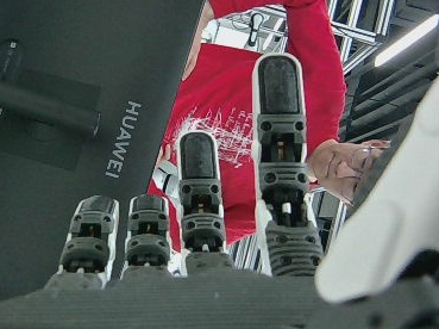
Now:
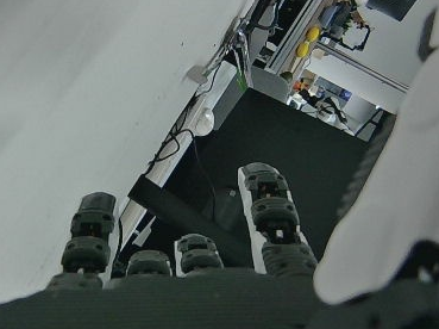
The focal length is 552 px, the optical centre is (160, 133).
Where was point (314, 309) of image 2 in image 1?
on the gripper
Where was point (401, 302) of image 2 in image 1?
on the gripper
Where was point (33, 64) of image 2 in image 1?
out of view
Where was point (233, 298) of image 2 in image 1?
on the gripper
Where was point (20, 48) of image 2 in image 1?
out of view
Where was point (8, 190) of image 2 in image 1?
out of view
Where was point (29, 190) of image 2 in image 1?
out of view
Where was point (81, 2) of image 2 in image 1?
out of view
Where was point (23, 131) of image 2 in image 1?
out of view
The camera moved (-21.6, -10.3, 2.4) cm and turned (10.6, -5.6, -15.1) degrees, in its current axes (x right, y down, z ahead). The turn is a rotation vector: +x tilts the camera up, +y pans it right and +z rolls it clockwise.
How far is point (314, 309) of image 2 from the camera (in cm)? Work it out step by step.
In image 1: it moves with the camera, so can't triangulate
Estimated depth ~ 9.6 cm
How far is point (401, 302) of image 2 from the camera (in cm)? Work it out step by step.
In image 1: it moves with the camera, so can't triangulate
Estimated depth ~ 8.1 cm
